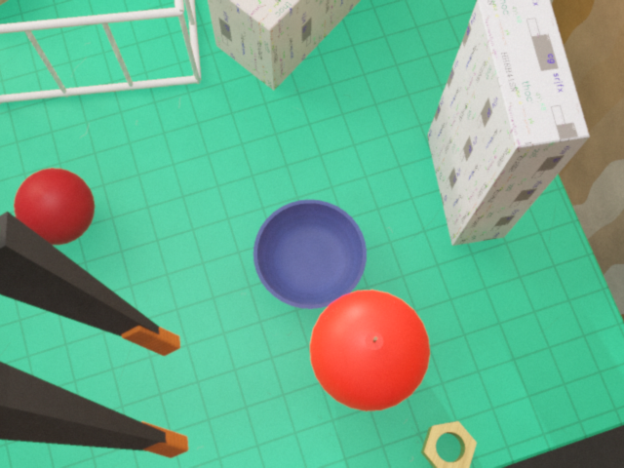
What's the depth of the box @ (504, 119) in this frame? (Unit: centimetres) Just the number.

44.5

Estimate depth: the ball @ (55, 205). (Unit: centimetres) Just the number.

56.5

Find the distance between the point at (485, 162) and the camera. (Unit: centimetres) Just the number.

49.5

